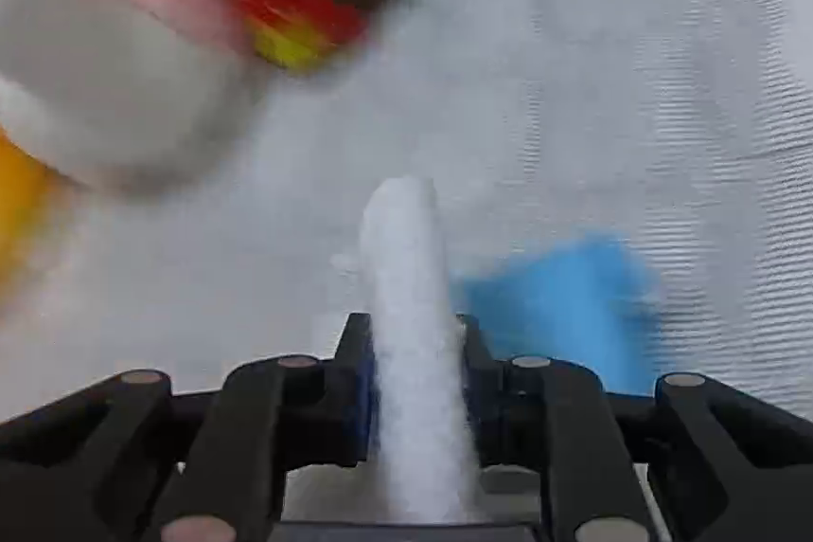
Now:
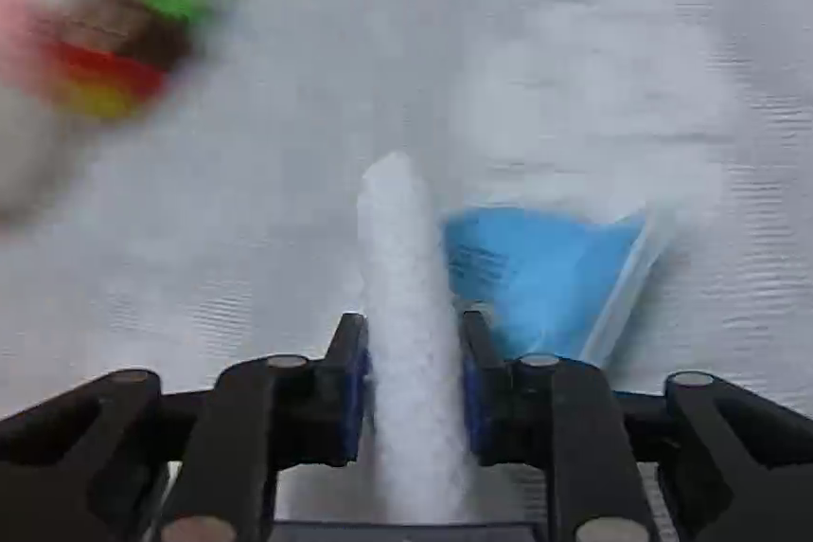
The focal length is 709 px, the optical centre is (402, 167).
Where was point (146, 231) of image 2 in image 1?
[360, 195]
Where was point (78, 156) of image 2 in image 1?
[244, 113]
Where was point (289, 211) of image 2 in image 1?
[566, 170]
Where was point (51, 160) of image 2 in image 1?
[215, 117]
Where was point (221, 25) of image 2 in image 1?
out of view
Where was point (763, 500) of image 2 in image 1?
on the gripper
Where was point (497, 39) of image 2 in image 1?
out of view
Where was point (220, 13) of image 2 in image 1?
out of view
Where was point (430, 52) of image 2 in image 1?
out of view
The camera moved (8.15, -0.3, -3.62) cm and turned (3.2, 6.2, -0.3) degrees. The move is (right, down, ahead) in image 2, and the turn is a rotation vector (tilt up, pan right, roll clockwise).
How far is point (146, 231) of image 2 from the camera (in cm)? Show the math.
Same point in image 1: (360, 195)
Lens distortion: too large to triangulate
Estimated depth ≈ 35.9 cm
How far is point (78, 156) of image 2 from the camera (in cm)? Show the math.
Same point in image 1: (244, 113)
Lens distortion: too large to triangulate
Estimated depth ≈ 45.9 cm
